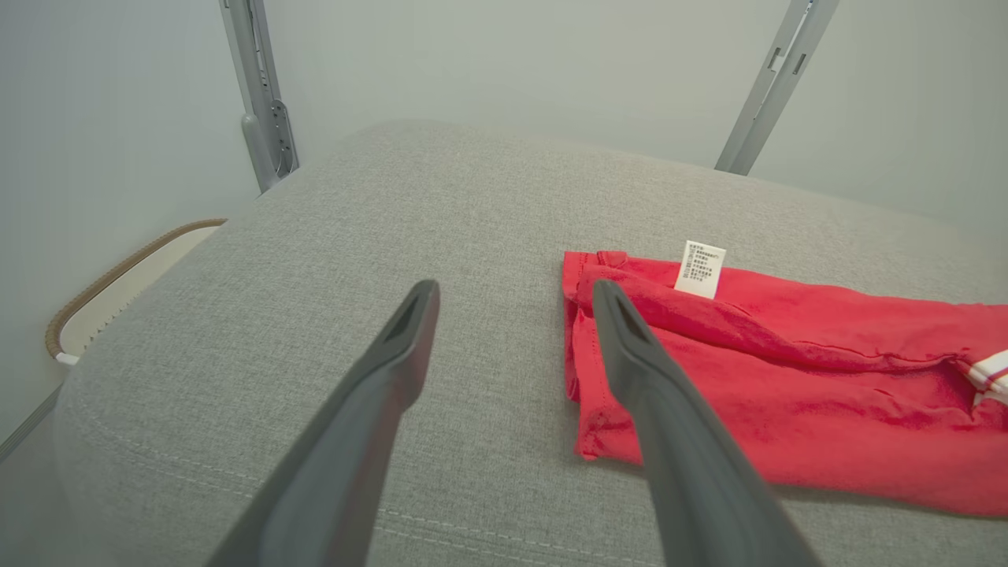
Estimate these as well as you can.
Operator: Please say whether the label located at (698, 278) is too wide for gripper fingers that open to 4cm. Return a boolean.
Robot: false
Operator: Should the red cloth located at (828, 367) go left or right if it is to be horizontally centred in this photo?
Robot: left
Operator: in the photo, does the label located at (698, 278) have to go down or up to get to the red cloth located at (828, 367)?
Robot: down
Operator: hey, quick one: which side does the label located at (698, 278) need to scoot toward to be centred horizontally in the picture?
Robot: left
